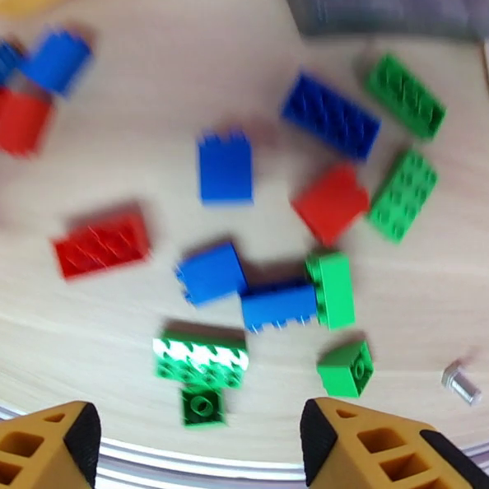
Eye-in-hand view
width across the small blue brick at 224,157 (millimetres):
31
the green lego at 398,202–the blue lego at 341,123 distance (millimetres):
65
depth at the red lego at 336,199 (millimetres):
195
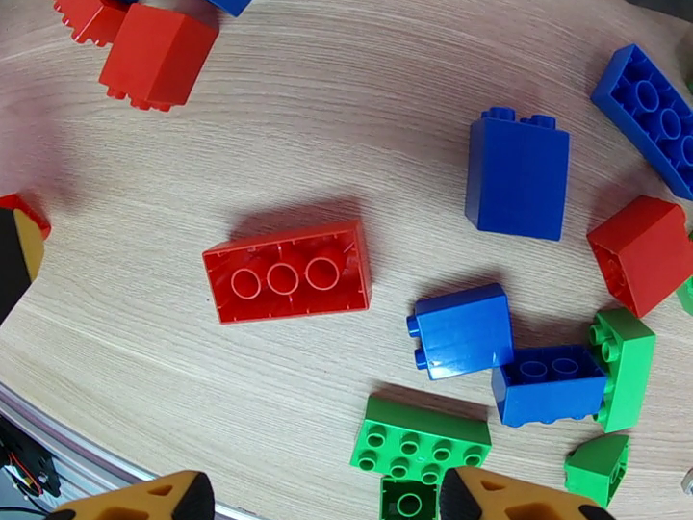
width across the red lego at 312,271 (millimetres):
33
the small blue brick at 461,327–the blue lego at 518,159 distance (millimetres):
70
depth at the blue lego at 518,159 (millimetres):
115
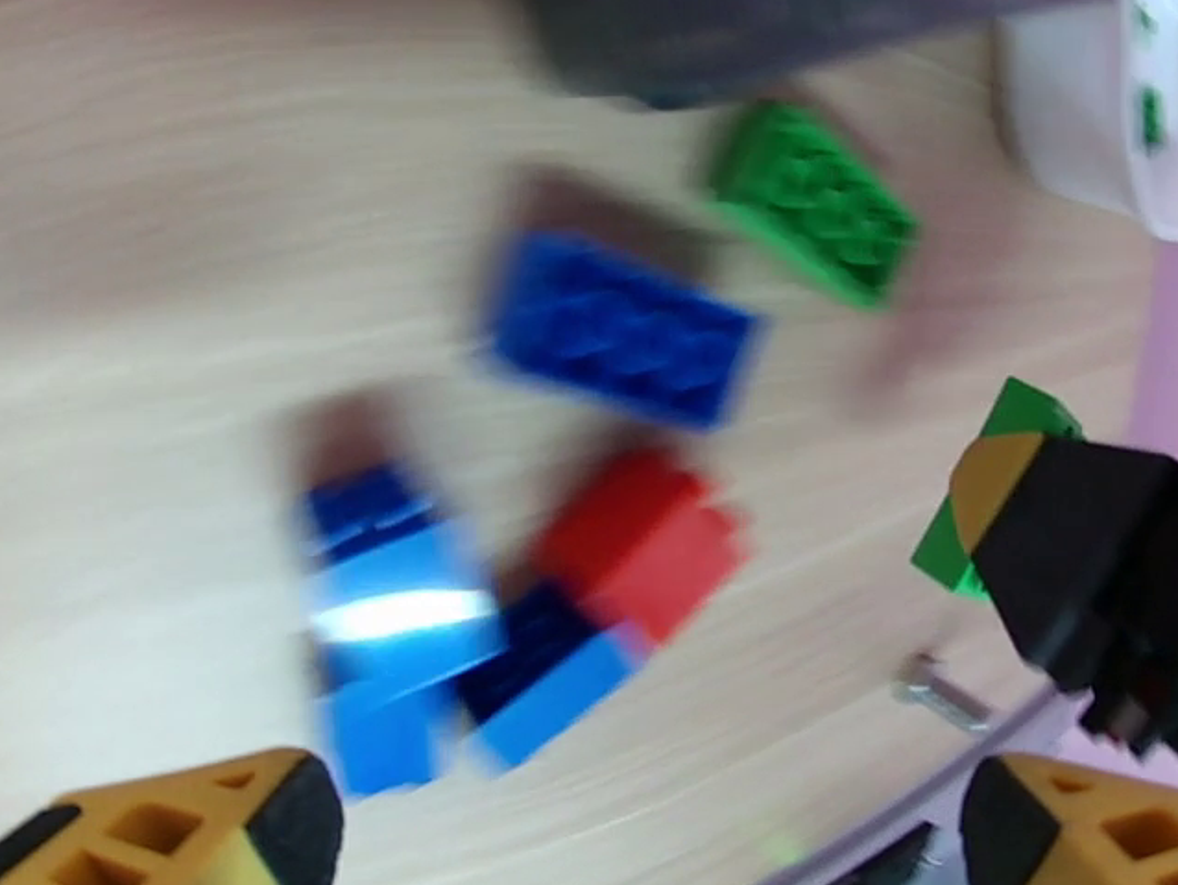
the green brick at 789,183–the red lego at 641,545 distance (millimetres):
98
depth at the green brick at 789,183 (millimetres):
190
